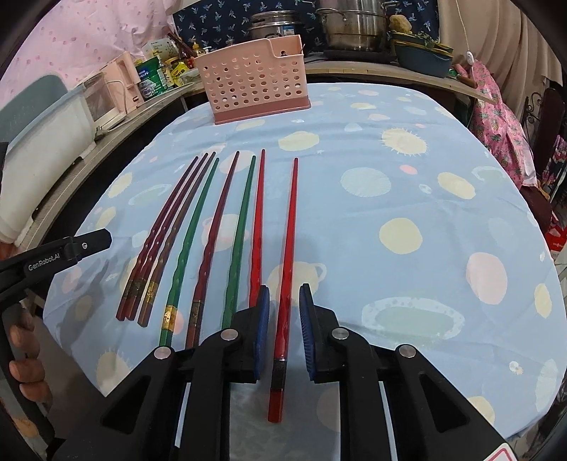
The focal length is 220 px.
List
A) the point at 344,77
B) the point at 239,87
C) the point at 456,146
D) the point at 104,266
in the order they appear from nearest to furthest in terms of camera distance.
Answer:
the point at 104,266 < the point at 456,146 < the point at 239,87 < the point at 344,77

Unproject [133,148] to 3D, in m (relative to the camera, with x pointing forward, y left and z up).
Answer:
(0.505, 0.458, 0.273)

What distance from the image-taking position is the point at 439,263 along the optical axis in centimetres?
13.3

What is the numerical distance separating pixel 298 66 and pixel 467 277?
1.238ft

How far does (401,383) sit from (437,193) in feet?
0.62

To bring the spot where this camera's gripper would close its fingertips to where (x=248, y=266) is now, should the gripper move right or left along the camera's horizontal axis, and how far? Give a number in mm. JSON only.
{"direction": "left", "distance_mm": 29}

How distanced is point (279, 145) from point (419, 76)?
1.958ft

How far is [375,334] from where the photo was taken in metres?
0.12

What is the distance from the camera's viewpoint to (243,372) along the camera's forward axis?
0.06m

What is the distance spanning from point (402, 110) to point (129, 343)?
1.621 feet

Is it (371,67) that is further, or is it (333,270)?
(371,67)

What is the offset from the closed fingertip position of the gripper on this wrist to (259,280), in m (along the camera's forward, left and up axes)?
(0.022, 0.019, 0.007)

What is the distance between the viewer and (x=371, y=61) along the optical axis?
579 mm

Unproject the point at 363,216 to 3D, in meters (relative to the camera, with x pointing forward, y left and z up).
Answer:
(0.173, -0.065, 0.018)

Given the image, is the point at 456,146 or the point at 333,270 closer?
the point at 333,270

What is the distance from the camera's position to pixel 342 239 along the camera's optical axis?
16.3 centimetres

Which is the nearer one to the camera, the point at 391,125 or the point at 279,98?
the point at 391,125

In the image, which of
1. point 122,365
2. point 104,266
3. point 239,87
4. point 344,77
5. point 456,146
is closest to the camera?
point 122,365

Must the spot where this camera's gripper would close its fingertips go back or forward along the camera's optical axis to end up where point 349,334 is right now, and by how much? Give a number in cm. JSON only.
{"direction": "back", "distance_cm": 5.4}

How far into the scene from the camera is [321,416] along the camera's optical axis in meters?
0.09

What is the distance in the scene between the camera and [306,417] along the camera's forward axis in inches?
3.62

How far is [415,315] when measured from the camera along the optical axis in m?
0.12

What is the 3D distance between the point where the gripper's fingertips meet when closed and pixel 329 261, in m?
0.04

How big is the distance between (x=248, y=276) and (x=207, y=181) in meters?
0.14

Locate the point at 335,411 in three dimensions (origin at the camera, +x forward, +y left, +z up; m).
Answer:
(0.092, -0.028, -0.096)

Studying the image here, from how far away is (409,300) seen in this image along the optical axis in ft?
0.41

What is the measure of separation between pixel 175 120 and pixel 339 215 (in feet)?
1.84
